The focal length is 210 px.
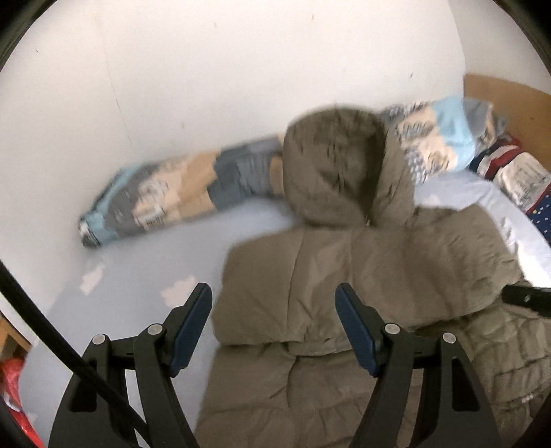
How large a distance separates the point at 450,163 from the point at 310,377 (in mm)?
653

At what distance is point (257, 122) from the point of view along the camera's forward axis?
88.8cm

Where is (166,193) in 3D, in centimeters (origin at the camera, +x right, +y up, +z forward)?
(-33.3, 11.4, 59.5)

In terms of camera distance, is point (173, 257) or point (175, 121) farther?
point (175, 121)

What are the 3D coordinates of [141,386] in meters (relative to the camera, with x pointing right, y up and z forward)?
(-0.040, -0.047, 0.042)

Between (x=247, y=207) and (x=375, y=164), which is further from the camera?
(x=247, y=207)

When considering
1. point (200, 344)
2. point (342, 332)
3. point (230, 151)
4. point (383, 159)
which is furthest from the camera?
point (230, 151)

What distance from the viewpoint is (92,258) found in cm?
54.6

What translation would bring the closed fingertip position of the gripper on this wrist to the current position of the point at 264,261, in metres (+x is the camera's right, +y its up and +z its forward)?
(-0.012, -0.004, 0.138)

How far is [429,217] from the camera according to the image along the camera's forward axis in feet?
1.071

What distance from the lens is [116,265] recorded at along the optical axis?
0.479 metres

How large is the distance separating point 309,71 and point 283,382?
103.3 cm

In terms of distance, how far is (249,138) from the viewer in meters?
0.931

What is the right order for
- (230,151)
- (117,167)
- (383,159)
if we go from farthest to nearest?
(117,167), (230,151), (383,159)

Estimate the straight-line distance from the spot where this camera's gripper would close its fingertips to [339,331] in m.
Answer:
0.085

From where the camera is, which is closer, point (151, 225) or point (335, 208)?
point (335, 208)

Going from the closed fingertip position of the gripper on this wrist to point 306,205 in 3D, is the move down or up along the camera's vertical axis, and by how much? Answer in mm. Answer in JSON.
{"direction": "up", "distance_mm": 83}

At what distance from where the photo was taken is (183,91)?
2.597ft

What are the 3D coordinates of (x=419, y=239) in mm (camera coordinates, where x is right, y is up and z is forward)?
(173, -11, 208)

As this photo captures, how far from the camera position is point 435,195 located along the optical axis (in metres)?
0.432

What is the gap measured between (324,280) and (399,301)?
8.1 cm

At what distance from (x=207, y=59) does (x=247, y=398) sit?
1.129 meters

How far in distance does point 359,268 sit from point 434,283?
87 mm

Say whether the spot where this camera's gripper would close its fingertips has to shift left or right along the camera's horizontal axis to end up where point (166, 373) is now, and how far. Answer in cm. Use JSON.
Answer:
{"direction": "left", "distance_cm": 3.7}

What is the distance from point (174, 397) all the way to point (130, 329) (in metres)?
0.362

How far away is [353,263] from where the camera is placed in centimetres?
22.0

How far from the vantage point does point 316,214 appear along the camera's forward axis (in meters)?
0.399
